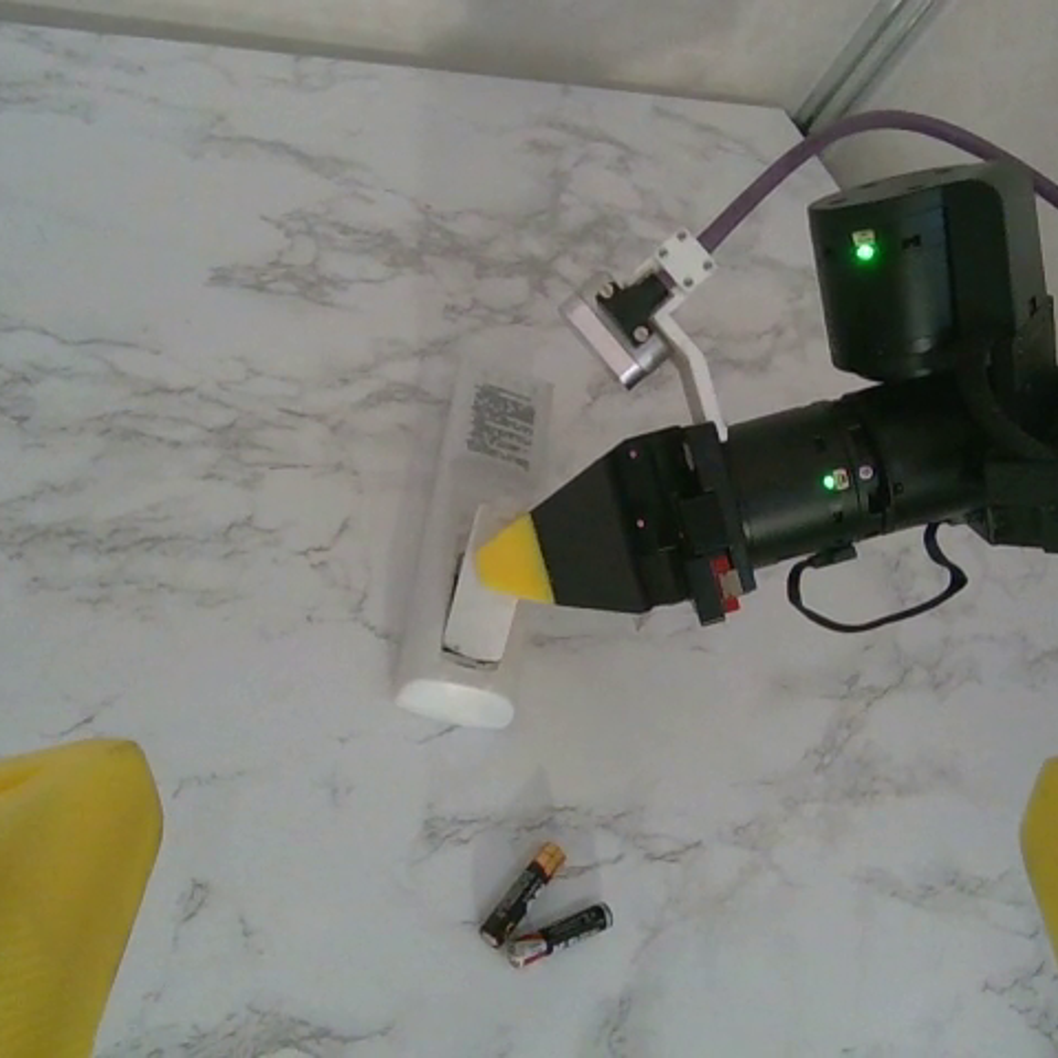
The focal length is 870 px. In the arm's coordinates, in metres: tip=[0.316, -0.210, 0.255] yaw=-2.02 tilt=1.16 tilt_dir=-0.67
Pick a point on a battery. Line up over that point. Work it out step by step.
Battery: at (505, 915)
Going straight down, the gripper lands at: (249, 990)
Offset right in the picture: about 0.084 m
Offset up in the picture: about 0.029 m
Picture right, in the arm's axes = (cos(yaw), sin(yaw)) = (cos(-2.02), sin(-2.02)) = (-0.434, -0.901)
Picture up, in the arm's axes = (-sin(yaw), cos(yaw)) = (0.901, -0.434)
Move = offset right * picture right + offset up * picture up = 0.084 * (-0.434, -0.901) + 0.029 * (0.901, -0.434) = (-0.010, -0.088) m
Goal = tip + move = (0.316, -0.210) + (-0.010, -0.088) = (0.306, -0.298) m
Distance to move = sqrt((-0.010)^2 + (-0.088)^2) = 0.089 m
Lined up before moving (within 0.02 m)? 0.089 >= 0.02, so no
